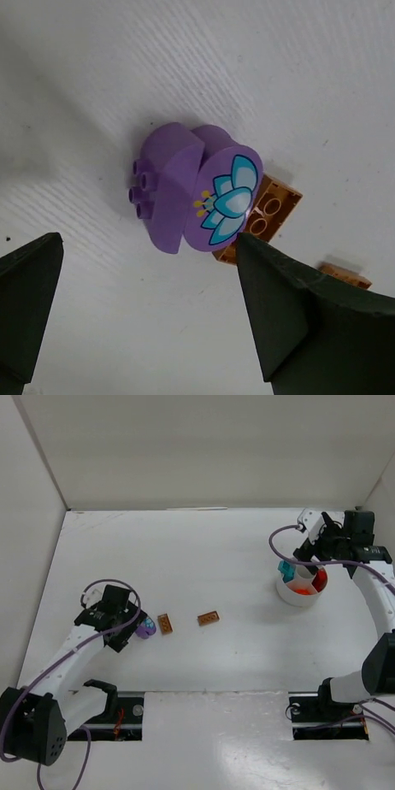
Prompt: Where does the purple rounded lego @ <187, 188> sit laterally compared with the fingertips?
Response: right: 0.8 inches

Prompt: how far is the hand from the brown brick @ <267, 213> at the finger tips
Response: 4.0 inches

Prompt: Ignoring left-right and up-down, how far ahead of the fingers along the tool axis is the purple rounded lego @ <187, 188>?
Response: 1.0 inches

